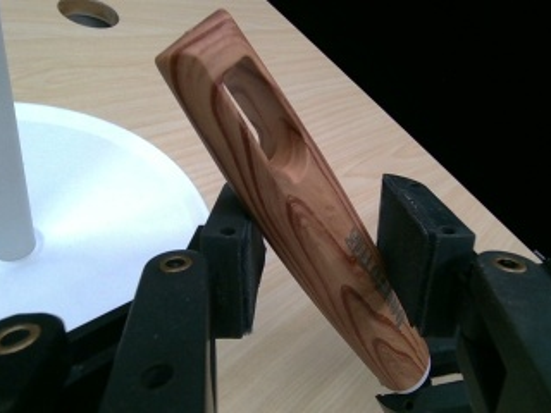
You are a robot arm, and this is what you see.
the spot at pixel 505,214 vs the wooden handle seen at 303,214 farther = spot at pixel 505,214
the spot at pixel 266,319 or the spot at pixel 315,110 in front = spot at pixel 266,319
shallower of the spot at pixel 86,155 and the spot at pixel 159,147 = spot at pixel 86,155
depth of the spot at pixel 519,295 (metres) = 0.063
